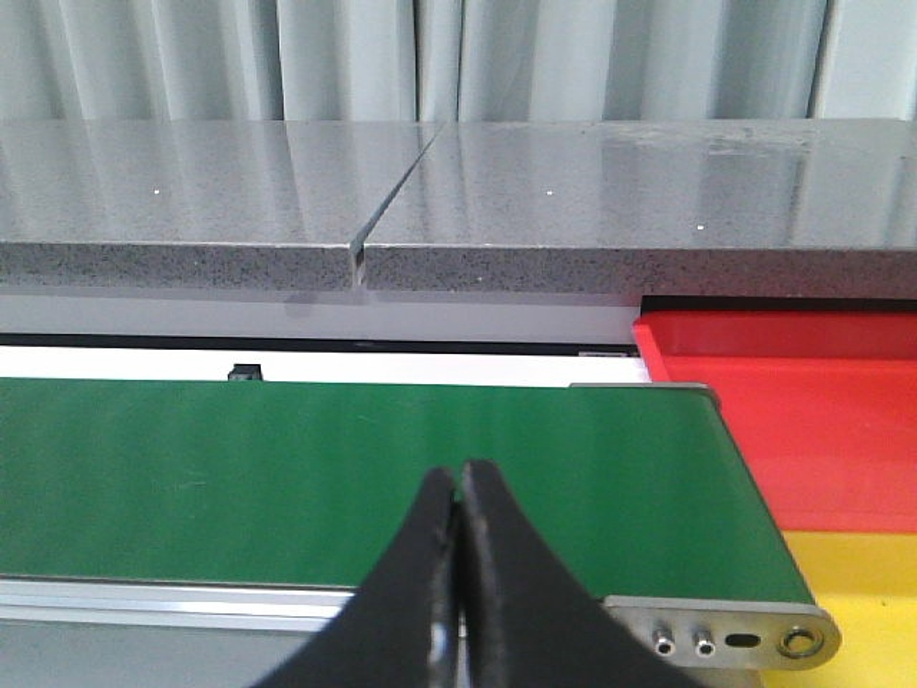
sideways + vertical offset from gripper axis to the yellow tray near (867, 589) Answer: Right: 7.6 inches, then down: 6.5 inches
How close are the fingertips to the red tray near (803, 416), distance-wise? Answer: 17.4 inches
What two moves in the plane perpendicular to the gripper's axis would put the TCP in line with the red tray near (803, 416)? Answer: Right: 9.2 inches, then down: 6.2 inches
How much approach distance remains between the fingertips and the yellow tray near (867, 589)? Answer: 7.0 inches
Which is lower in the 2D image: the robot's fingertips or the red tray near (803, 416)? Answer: The robot's fingertips
